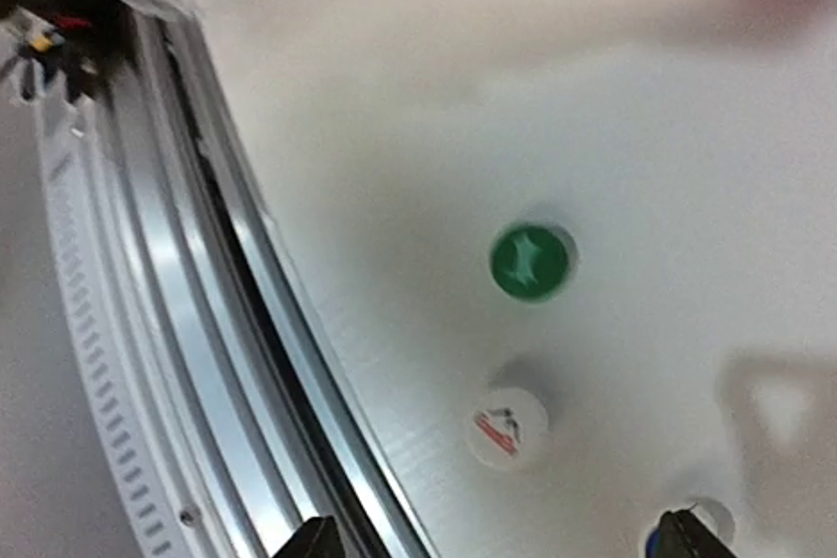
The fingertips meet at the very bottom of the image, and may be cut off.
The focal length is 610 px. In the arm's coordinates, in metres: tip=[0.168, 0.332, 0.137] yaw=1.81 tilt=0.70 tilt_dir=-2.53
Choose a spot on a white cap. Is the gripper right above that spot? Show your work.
White cap: at (507, 431)
Spot straight below the gripper: (603, 443)
Gap right in the image ~ -0.034 m
Gap up in the image ~ 0.006 m
Image right, in the arm's axes = (cos(yaw), sin(yaw)) = (cos(1.81), sin(1.81)) = (-0.237, 0.972)
Image up, in the arm's axes = (-sin(yaw), cos(yaw)) = (-0.972, -0.237)
Move = gap right * image right + gap up * image up = -0.034 * (-0.237, 0.972) + 0.006 * (-0.972, -0.237) = (0.002, -0.034) m
Goal = tip + move = (0.168, 0.332) + (0.002, -0.034) = (0.170, 0.298) m
Distance to move = sqrt(0.002**2 + (-0.034)**2) = 0.034 m
Lined up (within 0.02 m)? 0.034 >= 0.02, so no
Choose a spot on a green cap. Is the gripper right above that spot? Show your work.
Green cap: at (533, 254)
Spot straight below the gripper: (603, 443)
Gap right in the image ~ -0.023 m
Gap up in the image ~ 0.075 m
Image right, in the arm's axes = (cos(yaw), sin(yaw)) = (cos(1.81), sin(1.81)) = (-0.237, 0.972)
Image up, in the arm's axes = (-sin(yaw), cos(yaw)) = (-0.972, -0.237)
Move = gap right * image right + gap up * image up = -0.023 * (-0.237, 0.972) + 0.075 * (-0.972, -0.237) = (-0.067, -0.040) m
Goal = tip + move = (0.168, 0.332) + (-0.067, -0.040) = (0.101, 0.292) m
Distance to move = sqrt((-0.067)**2 + (-0.040)**2) = 0.078 m
Lined up (within 0.02 m)? 0.078 >= 0.02, so no
